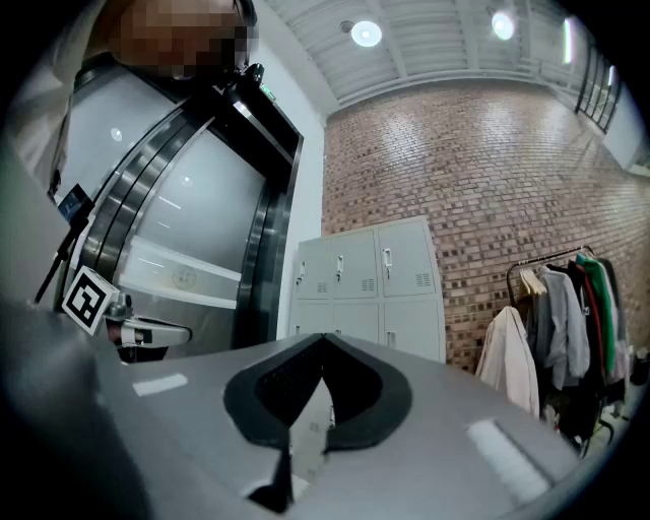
How far is pixel (383, 364) from me, looking through this camera?
(a) 13.5 cm (b) 1.3 cm (c) 2.8 cm (d) 6.2 cm
Answer: (d) 6.2 cm
How far is pixel (438, 359) from me, looking through this camera?
(a) 22.1 cm (b) 47.3 cm
Answer: (b) 47.3 cm
How far is pixel (286, 379) from me, looking through this camera?
(a) 11.1 cm (b) 18.7 cm (c) 6.5 cm
Answer: (c) 6.5 cm
How far is pixel (288, 364) from me, looking through this camera?
(a) 1.4 cm (b) 3.1 cm (c) 14.6 cm (d) 6.7 cm
Answer: (d) 6.7 cm
How far is pixel (275, 375) from me, looking through this camera?
(a) 5.8 cm (b) 11.4 cm
Answer: (a) 5.8 cm
How far is pixel (255, 367) from me, looking through this camera?
(a) 5.7 cm (b) 3.0 cm
Answer: (a) 5.7 cm
